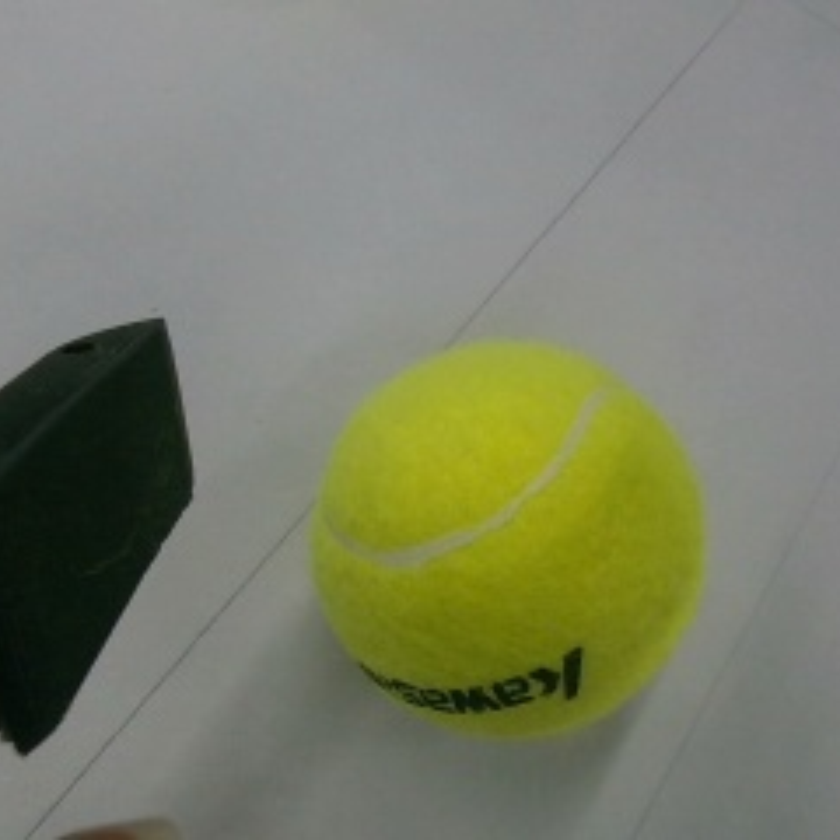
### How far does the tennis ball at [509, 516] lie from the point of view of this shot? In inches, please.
4.1

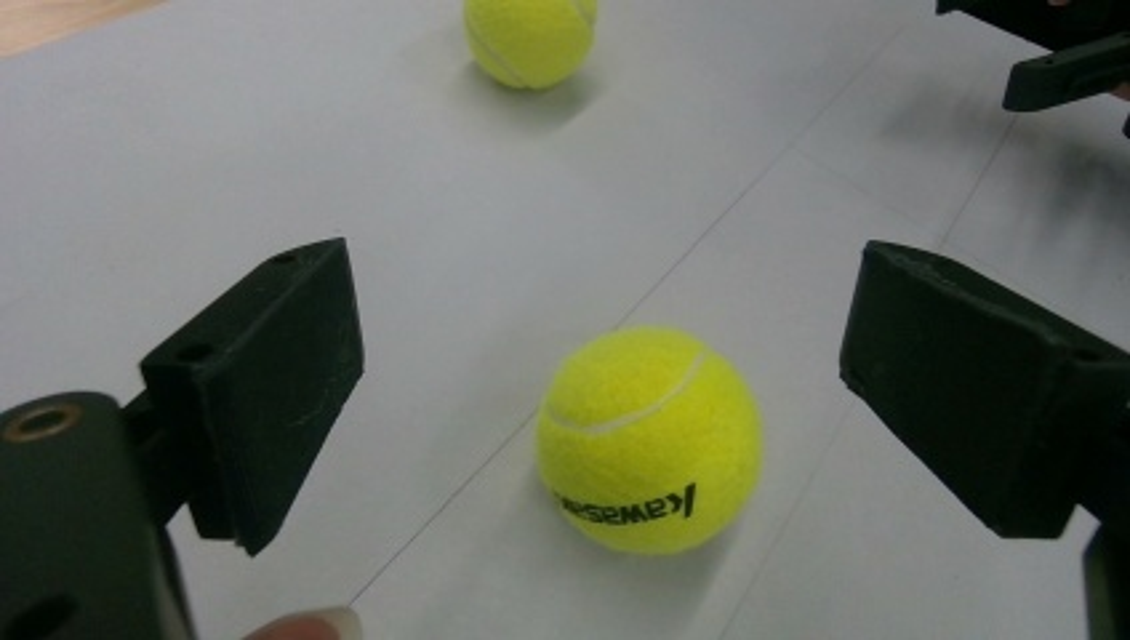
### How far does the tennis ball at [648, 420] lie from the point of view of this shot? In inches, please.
5.8

